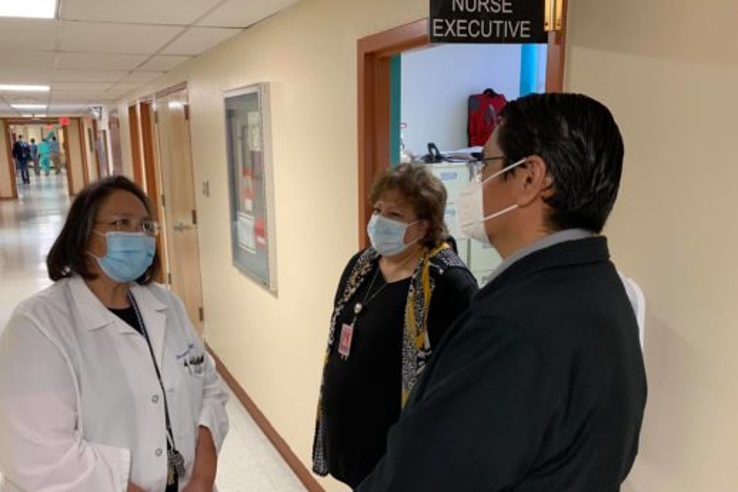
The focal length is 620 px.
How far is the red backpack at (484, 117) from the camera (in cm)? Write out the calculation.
Endpoints: (495, 91), (468, 146)
Real size ≈ 37.6 cm
Size in pixels = √((495 − 468)² + (146 − 91)²) = 61 px
Distance = focal length × real size ÷ size in pixels = 620 × 37.6 ÷ 61 = 382.2 cm
